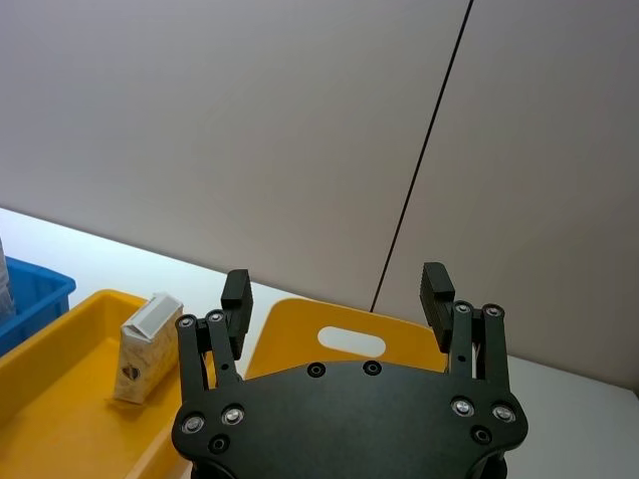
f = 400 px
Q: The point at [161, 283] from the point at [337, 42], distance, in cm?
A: 42.9 centimetres
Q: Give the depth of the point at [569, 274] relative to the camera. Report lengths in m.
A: 0.539 metres
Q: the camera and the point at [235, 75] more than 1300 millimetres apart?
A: no
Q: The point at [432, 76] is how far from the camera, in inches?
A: 18.7 inches
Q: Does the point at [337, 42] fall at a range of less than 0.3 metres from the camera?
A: no
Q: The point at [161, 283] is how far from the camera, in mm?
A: 611 millimetres
